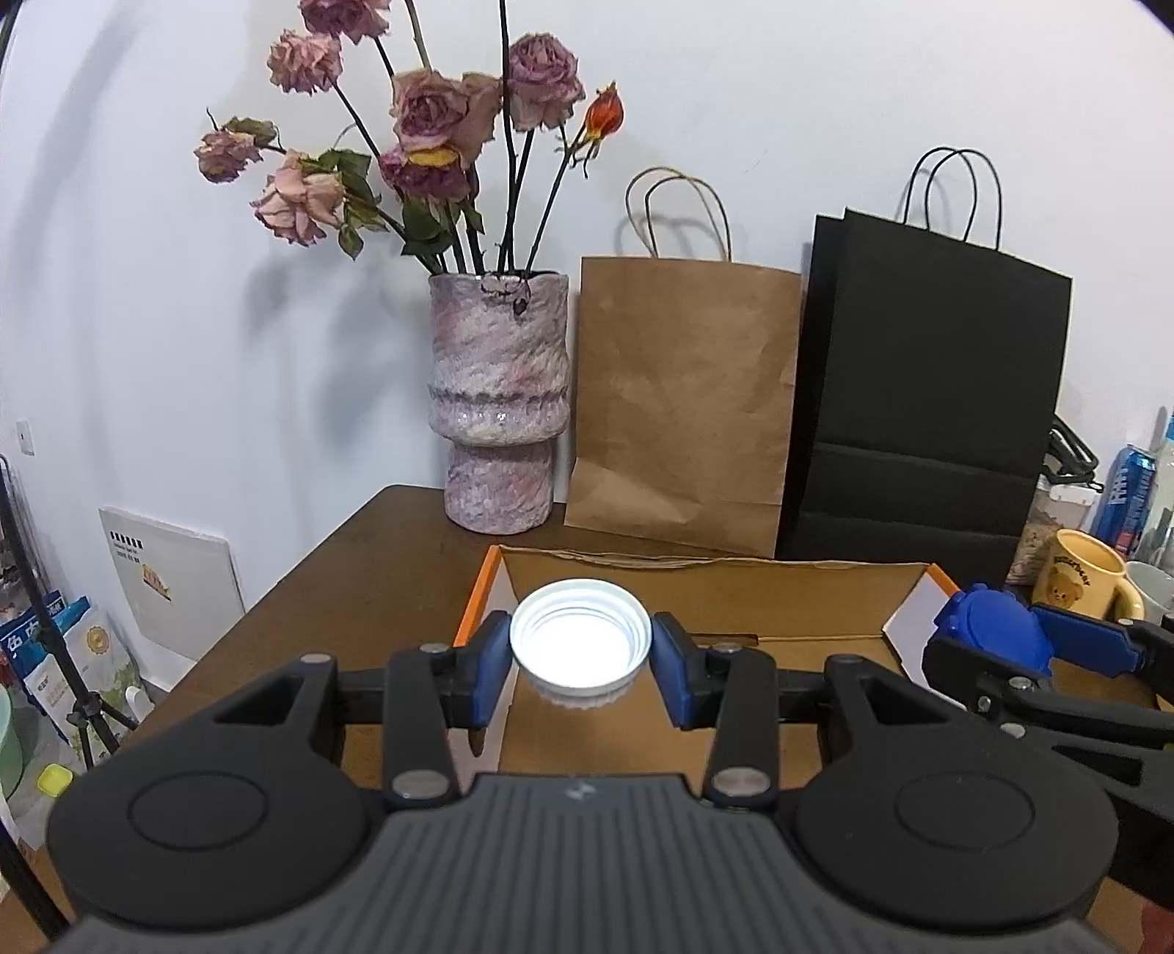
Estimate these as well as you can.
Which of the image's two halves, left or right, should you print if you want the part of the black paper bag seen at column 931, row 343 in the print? right
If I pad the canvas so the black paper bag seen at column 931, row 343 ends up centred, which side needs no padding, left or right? left
